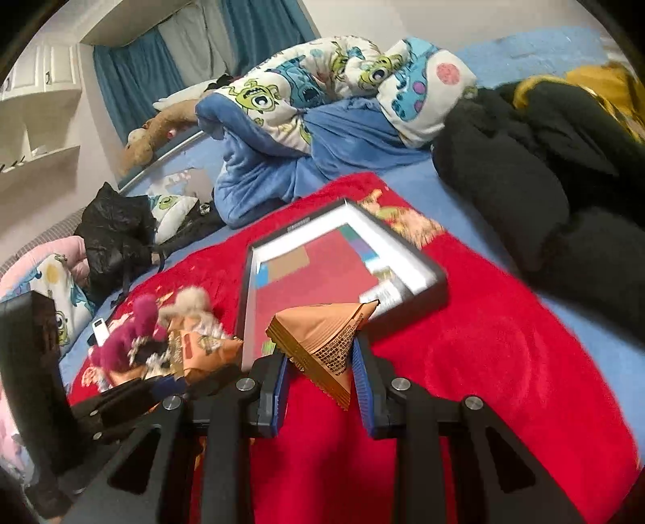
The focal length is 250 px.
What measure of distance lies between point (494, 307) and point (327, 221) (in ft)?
1.110

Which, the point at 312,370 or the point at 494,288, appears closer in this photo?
the point at 312,370

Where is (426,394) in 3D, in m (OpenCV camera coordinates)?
(0.035, 0.041, 0.071)

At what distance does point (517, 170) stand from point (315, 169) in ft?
2.204

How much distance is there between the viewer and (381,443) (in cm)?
13.8

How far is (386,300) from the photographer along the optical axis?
0.245m

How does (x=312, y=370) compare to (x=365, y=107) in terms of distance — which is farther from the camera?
(x=365, y=107)

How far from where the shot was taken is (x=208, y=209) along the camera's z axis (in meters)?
1.046

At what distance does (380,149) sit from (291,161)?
0.307 meters

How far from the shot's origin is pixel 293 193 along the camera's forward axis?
0.792 meters

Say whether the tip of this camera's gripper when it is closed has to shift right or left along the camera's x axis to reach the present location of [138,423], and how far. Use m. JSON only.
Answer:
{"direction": "left", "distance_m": 0.058}

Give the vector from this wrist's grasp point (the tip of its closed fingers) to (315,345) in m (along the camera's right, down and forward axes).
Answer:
(-0.004, -0.005, -0.025)

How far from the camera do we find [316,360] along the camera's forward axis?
0.104m

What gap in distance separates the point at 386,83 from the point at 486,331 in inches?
32.97

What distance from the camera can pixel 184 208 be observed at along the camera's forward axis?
1.160 metres

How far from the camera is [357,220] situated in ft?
1.383

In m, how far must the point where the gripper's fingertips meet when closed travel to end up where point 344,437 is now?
0.088

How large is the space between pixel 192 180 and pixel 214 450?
1.464m

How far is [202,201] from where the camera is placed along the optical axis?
125.8 centimetres

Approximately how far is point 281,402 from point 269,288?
0.294 meters

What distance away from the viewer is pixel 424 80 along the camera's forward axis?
52.8cm

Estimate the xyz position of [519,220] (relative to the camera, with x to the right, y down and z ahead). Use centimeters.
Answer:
(18.3, -4.9, 17.2)

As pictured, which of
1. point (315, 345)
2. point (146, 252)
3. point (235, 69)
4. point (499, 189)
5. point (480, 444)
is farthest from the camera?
point (235, 69)

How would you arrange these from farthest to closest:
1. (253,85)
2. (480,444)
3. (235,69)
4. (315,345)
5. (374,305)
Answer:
(235,69) > (253,85) > (374,305) > (315,345) > (480,444)

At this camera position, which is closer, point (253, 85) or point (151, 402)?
point (151, 402)

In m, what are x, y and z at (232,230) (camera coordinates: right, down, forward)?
(-0.321, -0.155, 0.850)

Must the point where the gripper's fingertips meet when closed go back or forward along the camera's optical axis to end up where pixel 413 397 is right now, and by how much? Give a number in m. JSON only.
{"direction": "back", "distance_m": 0.059}
